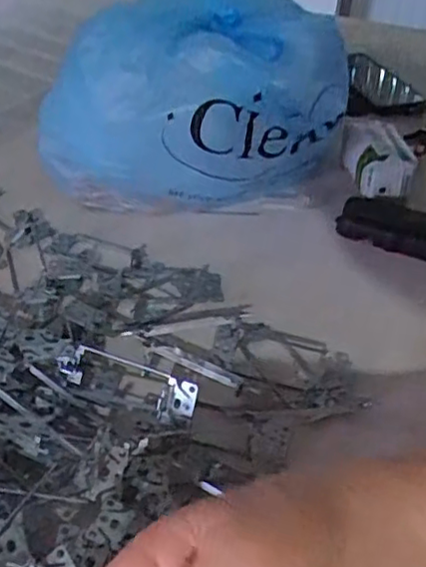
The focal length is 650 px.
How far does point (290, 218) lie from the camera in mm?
648

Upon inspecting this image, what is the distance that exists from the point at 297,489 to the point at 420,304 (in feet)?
1.12

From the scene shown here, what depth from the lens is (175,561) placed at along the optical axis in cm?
25.0

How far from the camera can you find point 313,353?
502 millimetres

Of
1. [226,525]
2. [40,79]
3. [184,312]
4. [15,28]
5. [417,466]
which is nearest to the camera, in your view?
[226,525]

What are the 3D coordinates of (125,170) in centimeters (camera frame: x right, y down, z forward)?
(-8.1, -10.4, 60.4)

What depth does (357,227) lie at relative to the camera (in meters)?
0.63

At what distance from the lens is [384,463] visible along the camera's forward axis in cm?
32.5

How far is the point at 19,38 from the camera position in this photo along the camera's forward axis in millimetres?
937

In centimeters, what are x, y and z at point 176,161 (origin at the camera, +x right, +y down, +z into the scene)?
(-3.3, -10.8, 58.7)

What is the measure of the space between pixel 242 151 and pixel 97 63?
15.0cm

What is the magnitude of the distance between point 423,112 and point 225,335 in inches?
19.83

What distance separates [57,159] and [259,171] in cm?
19.6

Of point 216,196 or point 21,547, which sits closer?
point 21,547

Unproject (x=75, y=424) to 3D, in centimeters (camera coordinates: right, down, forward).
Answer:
(-9.3, 9.5, 42.9)

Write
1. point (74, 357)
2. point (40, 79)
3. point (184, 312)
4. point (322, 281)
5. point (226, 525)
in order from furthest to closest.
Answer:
1. point (40, 79)
2. point (322, 281)
3. point (184, 312)
4. point (74, 357)
5. point (226, 525)

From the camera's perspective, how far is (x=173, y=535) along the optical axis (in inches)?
10.15

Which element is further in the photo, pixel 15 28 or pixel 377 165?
pixel 15 28

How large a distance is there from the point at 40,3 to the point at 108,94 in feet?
1.80

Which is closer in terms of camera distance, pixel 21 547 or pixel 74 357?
pixel 21 547

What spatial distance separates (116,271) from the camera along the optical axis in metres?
0.56

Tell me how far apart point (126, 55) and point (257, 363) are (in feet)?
0.95

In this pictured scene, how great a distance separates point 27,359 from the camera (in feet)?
1.37
